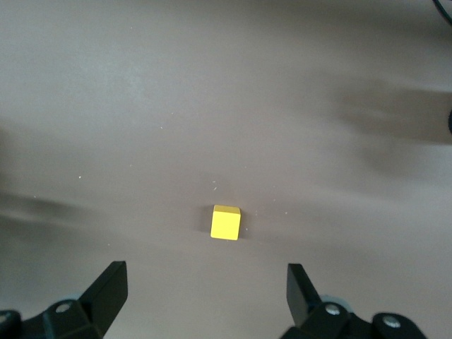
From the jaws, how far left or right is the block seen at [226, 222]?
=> Right by 0.4 in
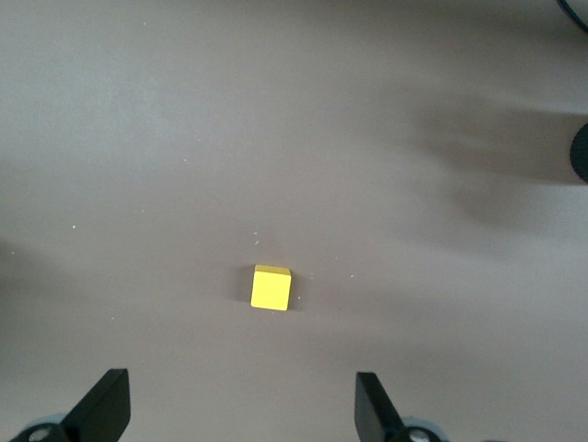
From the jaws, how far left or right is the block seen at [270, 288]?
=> Right by 0.5 in
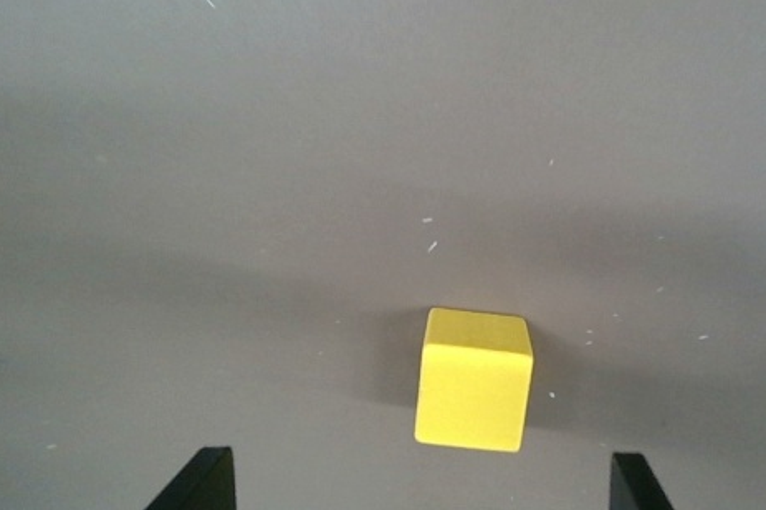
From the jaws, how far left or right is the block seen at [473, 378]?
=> Right by 0.5 in
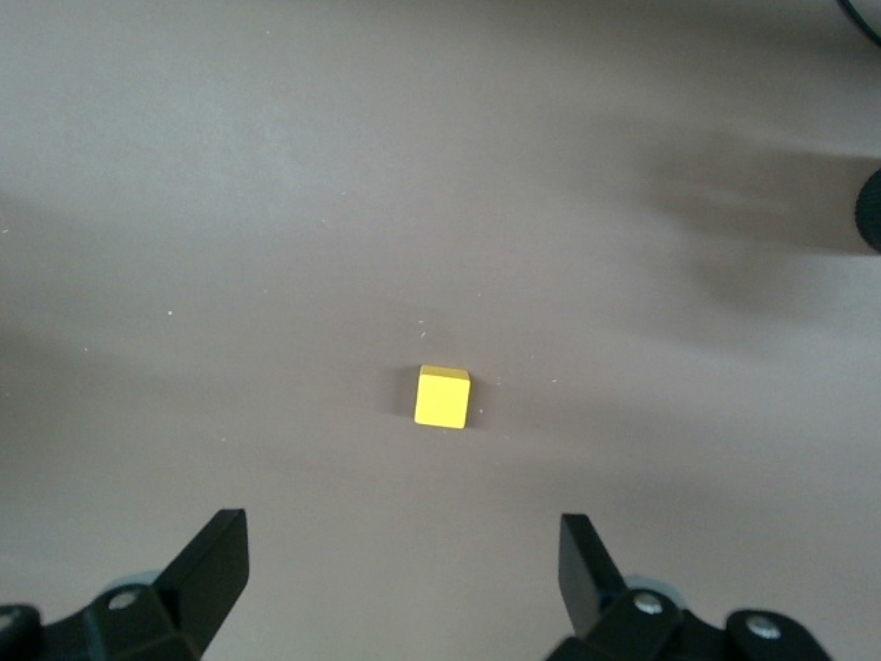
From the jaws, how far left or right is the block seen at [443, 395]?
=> Right by 0.6 in
